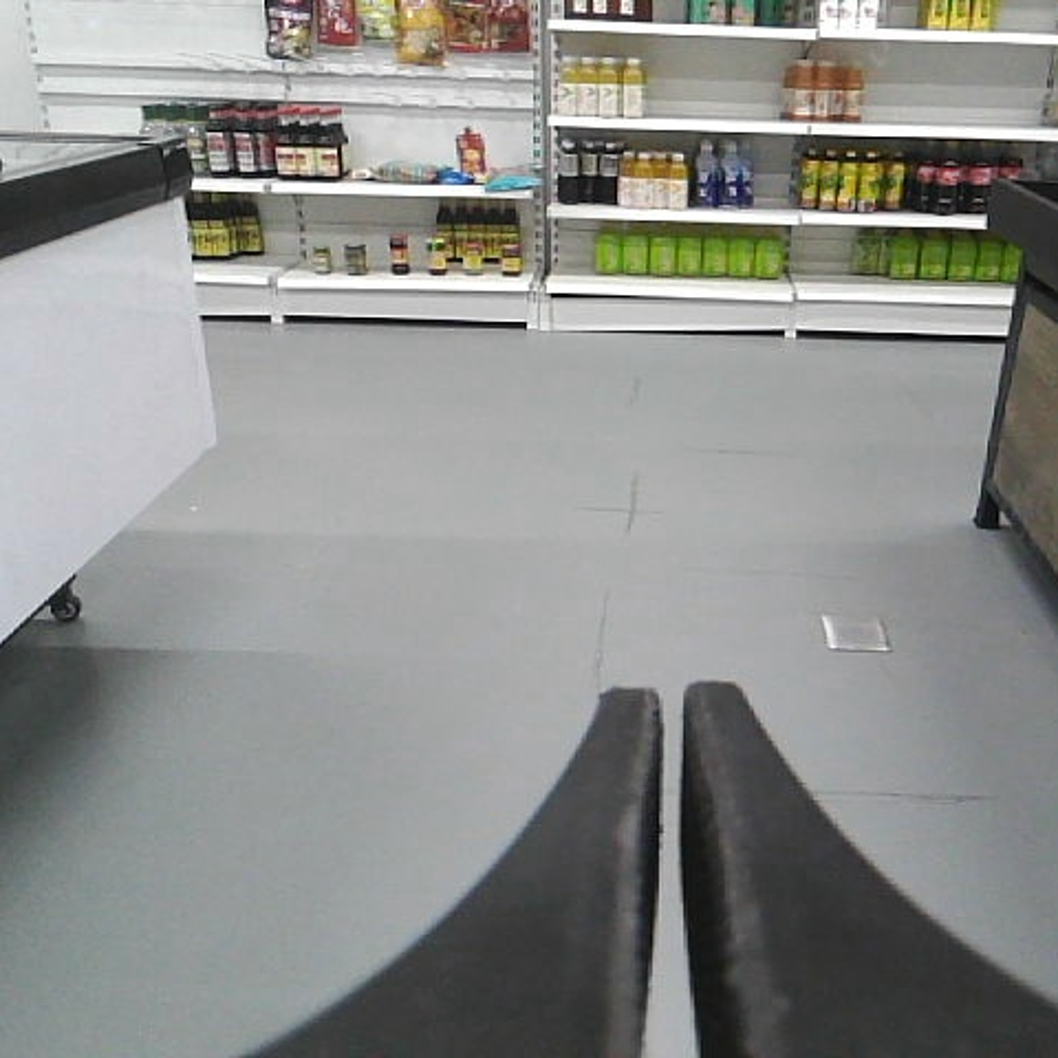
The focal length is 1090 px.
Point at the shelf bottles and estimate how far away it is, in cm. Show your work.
Location: (666, 179)
Opposite edges: (620, 179), (688, 179)
Apparent size = 688 - 620 = 68 px
Physical size: about 24.2 cm
Depth = focal length * physical size / apparent size = 1090 * 24.2 / 68 = 387.9 cm
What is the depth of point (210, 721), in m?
1.748
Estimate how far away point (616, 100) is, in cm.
376.2
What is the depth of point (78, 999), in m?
1.256
